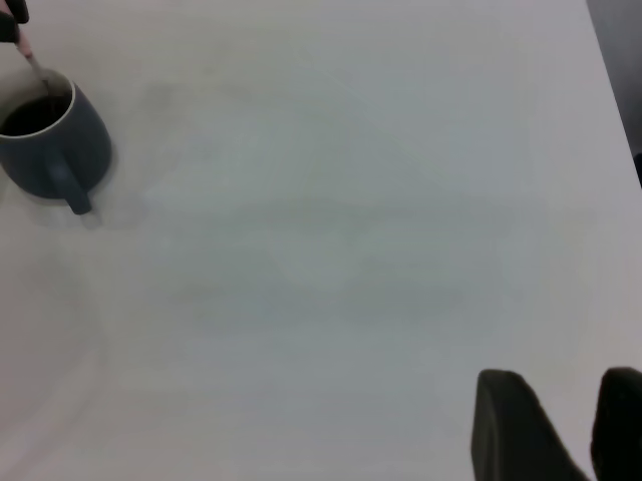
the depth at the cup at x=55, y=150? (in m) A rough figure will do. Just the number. 0.49
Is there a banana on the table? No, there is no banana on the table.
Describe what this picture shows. A dark blue-grey mug with a dark inside and a thin utensil in it stands at the upper left of a mostly bare, pale tabletop, with black gripper fingers at the lower right.
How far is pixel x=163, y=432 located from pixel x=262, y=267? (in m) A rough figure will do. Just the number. 0.15
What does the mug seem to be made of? The mug seems to be made of ceramic.
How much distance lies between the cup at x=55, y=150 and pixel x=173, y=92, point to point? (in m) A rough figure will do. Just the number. 0.16
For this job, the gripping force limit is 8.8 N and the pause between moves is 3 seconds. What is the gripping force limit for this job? The gripping force limit is 8.8 N.
